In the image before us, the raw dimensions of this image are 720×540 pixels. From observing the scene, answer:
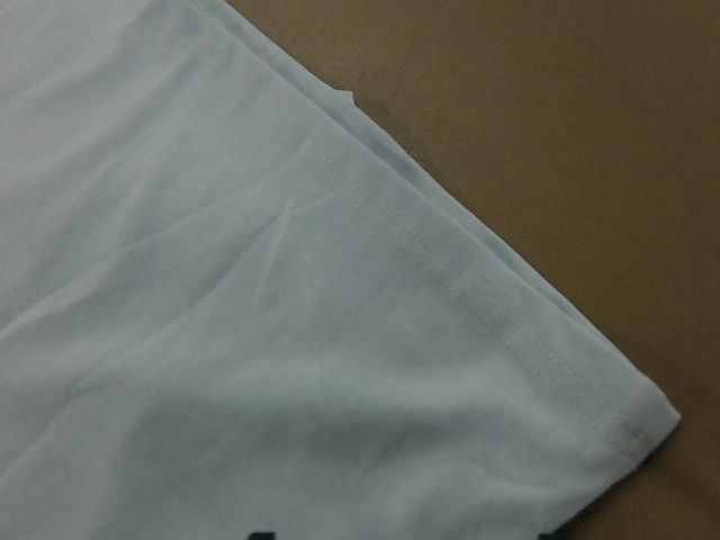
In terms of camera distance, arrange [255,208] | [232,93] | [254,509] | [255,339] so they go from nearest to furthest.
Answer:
1. [254,509]
2. [255,339]
3. [255,208]
4. [232,93]

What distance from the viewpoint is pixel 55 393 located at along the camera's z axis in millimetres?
199

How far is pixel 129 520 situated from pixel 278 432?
59mm

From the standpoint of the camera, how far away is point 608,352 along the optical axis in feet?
0.542

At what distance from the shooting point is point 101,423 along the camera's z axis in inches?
7.51

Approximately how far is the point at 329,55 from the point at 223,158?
6.7cm

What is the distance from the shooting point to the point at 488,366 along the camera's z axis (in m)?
0.172

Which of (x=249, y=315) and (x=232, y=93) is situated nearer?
(x=249, y=315)

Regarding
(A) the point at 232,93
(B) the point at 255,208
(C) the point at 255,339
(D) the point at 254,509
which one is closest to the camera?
(D) the point at 254,509

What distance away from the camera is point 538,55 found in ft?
0.693

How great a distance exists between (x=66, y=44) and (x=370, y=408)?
245 millimetres

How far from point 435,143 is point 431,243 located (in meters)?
0.044

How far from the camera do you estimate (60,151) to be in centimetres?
24.3

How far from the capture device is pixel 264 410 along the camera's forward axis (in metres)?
0.180

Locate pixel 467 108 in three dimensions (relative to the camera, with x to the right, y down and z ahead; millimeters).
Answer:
(43, -64, 209)

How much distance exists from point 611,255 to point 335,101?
4.90 inches

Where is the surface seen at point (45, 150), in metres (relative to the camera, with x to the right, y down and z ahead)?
(-0.149, -0.056, 0.245)

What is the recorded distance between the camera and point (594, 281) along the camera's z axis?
0.577 ft

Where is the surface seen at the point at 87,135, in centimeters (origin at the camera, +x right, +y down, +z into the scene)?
(-12.8, -6.2, 24.3)

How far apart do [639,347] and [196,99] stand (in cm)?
20.6

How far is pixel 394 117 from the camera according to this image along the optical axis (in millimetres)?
215

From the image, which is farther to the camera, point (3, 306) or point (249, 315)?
point (3, 306)

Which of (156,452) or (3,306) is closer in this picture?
(156,452)
